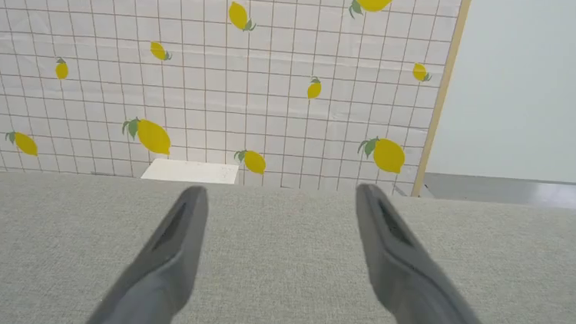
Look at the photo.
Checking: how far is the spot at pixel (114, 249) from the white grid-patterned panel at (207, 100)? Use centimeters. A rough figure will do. About 64 cm.
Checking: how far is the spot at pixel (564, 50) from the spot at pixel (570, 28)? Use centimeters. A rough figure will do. About 6 cm.
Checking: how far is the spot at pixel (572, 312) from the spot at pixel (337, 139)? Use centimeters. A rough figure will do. About 69 cm.
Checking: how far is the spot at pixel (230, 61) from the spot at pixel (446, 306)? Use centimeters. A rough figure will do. About 84 cm.
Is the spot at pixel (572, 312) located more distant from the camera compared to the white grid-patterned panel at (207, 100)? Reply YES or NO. NO.
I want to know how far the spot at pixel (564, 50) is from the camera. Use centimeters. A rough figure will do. 104 cm.
